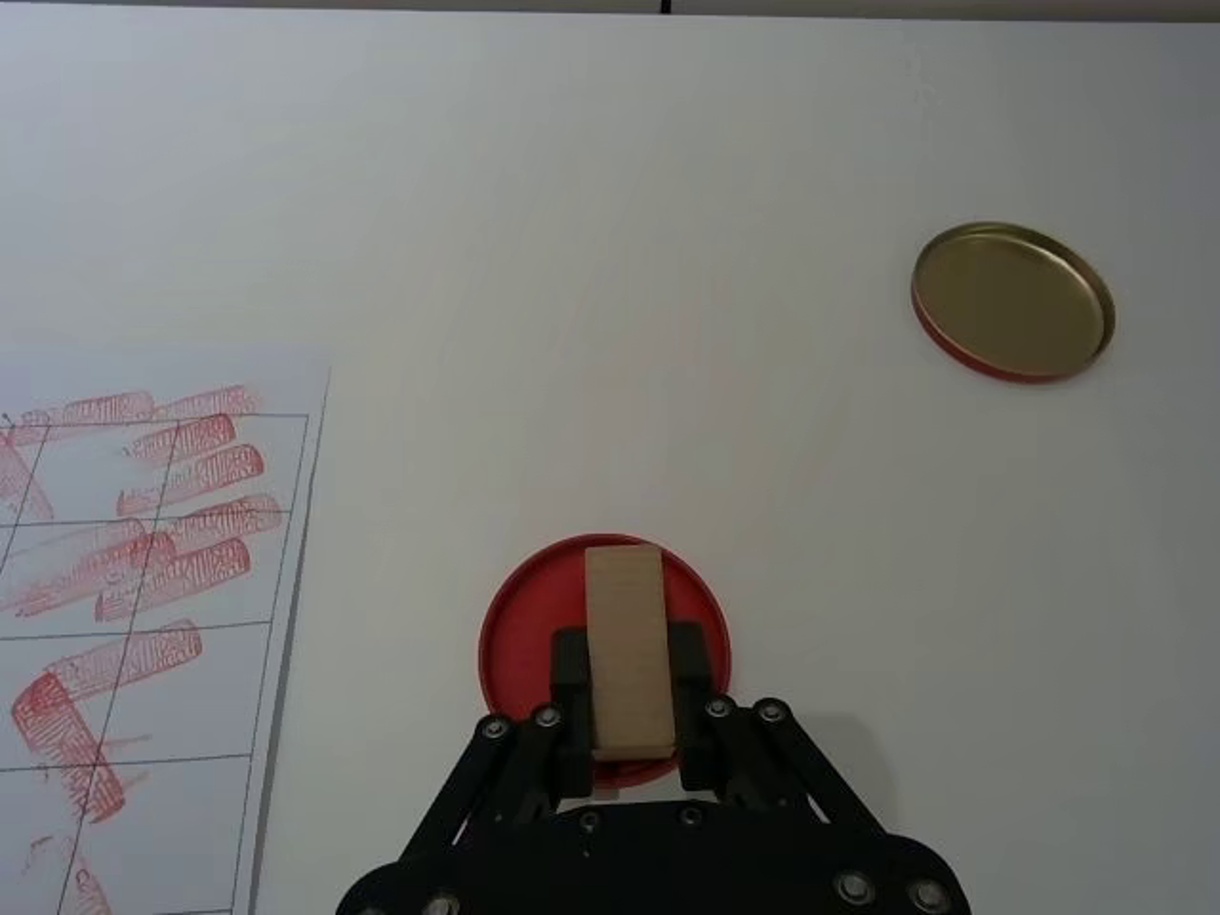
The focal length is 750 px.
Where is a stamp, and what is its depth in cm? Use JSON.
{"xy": [630, 647], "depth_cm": 16.1}
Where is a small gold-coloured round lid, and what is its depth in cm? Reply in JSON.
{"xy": [1011, 304], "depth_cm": 25.2}
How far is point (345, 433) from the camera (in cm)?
22.8
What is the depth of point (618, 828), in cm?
11.9
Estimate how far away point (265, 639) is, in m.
0.200
